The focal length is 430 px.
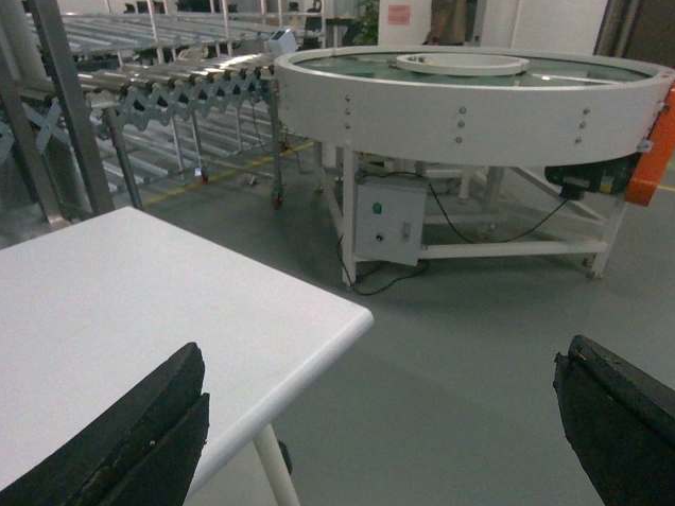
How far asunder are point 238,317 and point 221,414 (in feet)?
0.425

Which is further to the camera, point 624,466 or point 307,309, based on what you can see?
point 307,309

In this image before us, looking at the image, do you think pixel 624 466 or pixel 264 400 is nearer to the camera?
pixel 624 466

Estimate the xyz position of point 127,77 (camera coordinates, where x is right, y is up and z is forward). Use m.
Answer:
(-0.869, 0.728, 1.812)

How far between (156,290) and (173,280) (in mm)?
24

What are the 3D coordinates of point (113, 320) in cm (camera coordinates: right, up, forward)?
(-24.4, -7.4, 47.0)

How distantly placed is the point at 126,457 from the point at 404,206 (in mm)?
1598

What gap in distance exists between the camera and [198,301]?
493mm

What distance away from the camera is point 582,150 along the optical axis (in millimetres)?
1422

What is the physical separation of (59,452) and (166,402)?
1.8 cm

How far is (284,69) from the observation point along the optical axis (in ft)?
5.659

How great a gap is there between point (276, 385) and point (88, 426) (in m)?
0.313

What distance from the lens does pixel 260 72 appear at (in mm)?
2299

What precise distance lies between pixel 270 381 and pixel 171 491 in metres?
0.302

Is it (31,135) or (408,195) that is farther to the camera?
(408,195)

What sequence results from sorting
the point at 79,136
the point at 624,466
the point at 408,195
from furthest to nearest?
the point at 408,195 > the point at 79,136 > the point at 624,466

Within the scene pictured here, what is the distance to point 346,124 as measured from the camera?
1.526 m

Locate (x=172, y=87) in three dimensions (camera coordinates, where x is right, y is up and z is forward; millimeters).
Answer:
(-709, 714, 1876)

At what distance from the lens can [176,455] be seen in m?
0.087

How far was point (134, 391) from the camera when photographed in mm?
81

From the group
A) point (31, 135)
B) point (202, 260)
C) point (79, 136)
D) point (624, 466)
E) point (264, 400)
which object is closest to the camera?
point (624, 466)

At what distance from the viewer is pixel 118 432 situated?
0.236ft

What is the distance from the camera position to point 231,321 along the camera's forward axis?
1.502 ft
